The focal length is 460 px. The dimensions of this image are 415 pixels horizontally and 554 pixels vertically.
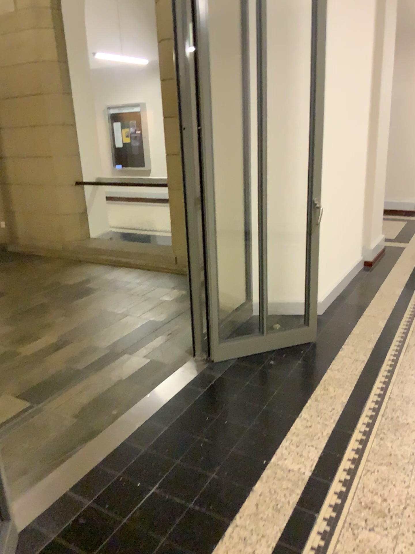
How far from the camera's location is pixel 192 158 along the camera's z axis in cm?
283

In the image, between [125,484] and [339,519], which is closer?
[339,519]

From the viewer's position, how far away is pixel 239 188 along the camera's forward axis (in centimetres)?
365

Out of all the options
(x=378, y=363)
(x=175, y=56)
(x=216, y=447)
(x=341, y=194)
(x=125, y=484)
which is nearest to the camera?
(x=125, y=484)

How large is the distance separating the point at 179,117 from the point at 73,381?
184 cm

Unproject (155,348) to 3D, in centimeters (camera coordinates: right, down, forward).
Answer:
(-39, 59, 350)

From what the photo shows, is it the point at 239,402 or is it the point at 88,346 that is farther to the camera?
the point at 88,346

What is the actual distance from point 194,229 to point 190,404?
1.08 meters

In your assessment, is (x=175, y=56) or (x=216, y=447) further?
(x=175, y=56)

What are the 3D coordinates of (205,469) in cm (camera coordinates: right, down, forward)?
(-1, 95, 220)

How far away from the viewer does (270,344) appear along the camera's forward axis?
10.8 ft

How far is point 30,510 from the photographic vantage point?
200 centimetres

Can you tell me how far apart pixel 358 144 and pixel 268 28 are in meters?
1.62

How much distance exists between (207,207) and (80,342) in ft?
5.27

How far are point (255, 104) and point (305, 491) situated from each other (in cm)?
255

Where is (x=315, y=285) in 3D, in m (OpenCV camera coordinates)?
(0.79, 0.11, 3.31)

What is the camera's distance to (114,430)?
253cm

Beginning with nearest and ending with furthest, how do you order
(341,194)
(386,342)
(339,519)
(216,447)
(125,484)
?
1. (339,519)
2. (125,484)
3. (216,447)
4. (386,342)
5. (341,194)

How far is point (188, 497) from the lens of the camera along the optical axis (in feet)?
6.70

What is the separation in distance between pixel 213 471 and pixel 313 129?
6.92ft

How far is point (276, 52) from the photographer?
335 centimetres

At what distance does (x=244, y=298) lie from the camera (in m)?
3.88

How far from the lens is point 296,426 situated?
2486mm
